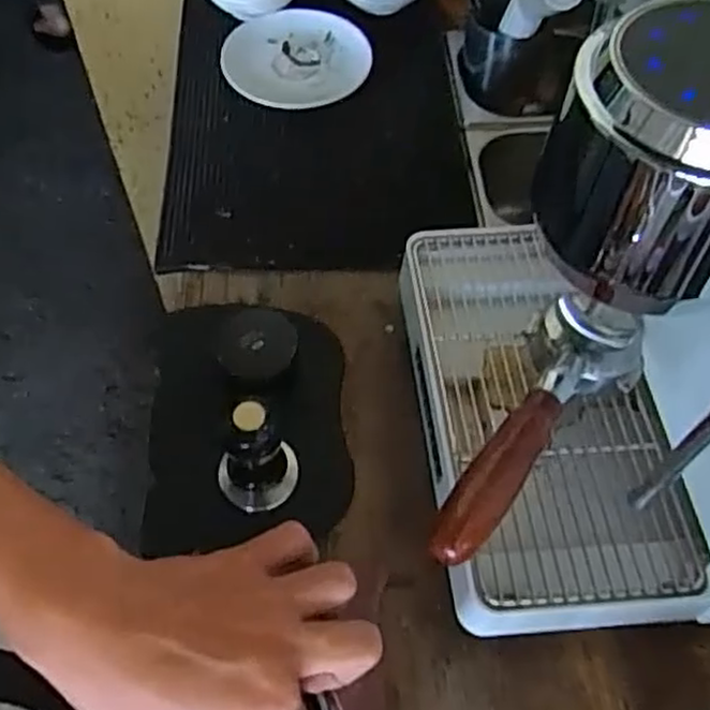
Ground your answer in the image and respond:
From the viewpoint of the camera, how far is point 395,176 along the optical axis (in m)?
0.79

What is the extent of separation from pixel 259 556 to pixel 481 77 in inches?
24.70

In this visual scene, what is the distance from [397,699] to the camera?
0.48 m

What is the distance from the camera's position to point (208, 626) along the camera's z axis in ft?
0.99

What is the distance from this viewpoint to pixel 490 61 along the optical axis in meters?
0.78

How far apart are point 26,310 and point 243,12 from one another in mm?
975

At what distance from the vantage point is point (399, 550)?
0.54 meters

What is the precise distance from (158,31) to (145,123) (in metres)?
0.13

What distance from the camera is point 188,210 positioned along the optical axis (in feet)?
2.72

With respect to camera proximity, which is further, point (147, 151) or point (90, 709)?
point (147, 151)

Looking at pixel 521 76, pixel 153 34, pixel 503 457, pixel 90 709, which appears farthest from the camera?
pixel 153 34

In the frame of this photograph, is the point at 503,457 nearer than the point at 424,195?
Yes

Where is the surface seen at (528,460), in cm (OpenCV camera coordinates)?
(10.0, 6.1, 44.8)

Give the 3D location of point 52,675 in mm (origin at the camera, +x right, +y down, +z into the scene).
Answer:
(-112, 118, 277)

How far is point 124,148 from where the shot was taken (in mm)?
1089

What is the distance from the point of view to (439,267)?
1.949 ft

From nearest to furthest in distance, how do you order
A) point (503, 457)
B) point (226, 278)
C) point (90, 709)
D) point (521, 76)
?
point (90, 709), point (503, 457), point (226, 278), point (521, 76)

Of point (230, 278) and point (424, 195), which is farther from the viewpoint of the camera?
point (424, 195)

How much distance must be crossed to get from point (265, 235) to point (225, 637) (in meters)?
0.58

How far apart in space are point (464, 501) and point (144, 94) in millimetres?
806

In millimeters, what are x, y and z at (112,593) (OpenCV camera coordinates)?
(-94, 92, 290)

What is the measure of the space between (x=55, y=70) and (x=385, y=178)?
66.07 inches

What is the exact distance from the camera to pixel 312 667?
32.1 cm
